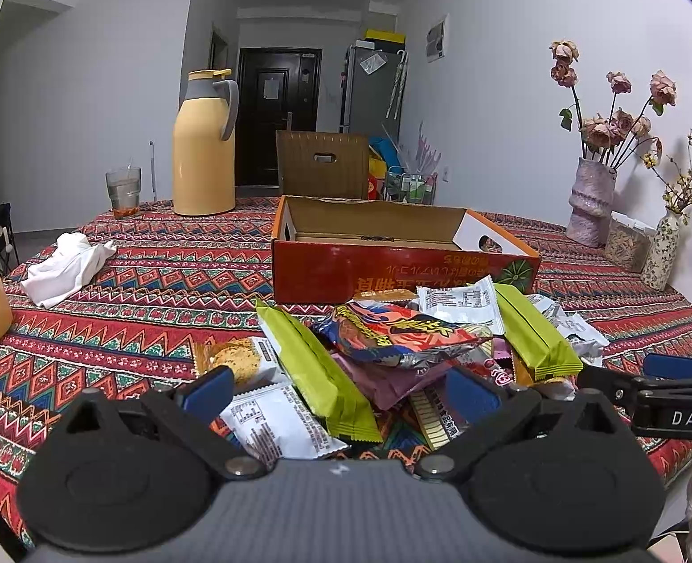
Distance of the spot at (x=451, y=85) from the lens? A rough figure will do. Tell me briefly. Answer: 1.8 m or so.
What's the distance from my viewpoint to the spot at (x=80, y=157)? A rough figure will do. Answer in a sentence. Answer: I'd say 2.2 m.
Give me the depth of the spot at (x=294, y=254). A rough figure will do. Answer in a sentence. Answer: I'd estimate 0.3 m.
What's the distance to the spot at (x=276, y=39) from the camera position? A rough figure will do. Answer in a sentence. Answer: It's roughly 3.7 m from the lens.
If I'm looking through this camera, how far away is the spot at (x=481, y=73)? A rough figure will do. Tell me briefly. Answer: 1.4 m or so.
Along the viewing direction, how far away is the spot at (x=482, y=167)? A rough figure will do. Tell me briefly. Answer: 1.6 m from the camera.
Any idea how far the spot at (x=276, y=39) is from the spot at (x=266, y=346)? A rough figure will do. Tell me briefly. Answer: Best guess: 5.0 m.
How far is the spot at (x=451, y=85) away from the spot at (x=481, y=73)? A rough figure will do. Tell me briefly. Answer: Close to 0.4 m.
